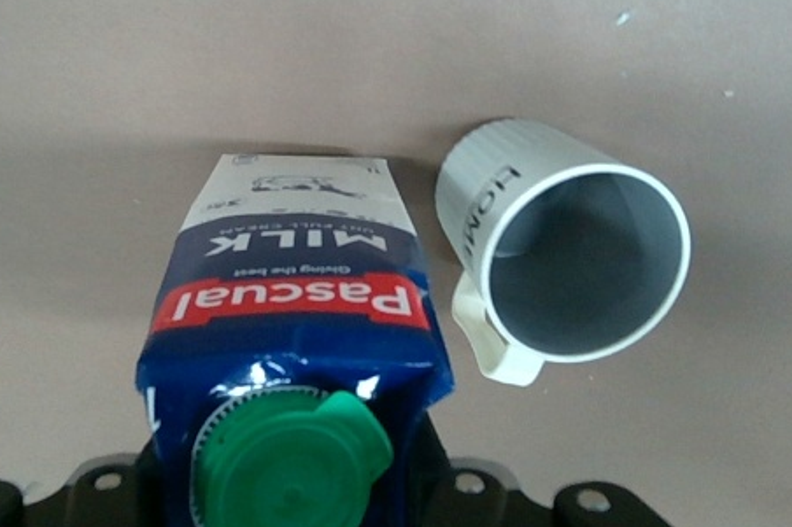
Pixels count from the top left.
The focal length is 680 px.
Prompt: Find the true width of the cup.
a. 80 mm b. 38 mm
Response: a

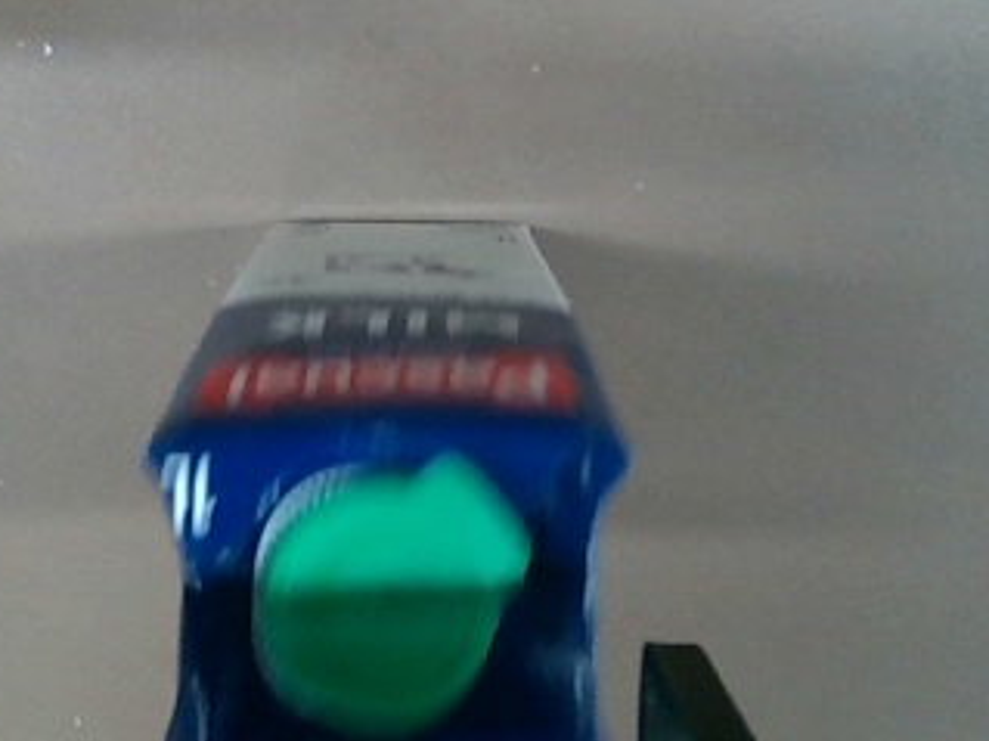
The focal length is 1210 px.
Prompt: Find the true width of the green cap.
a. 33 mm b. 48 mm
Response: a

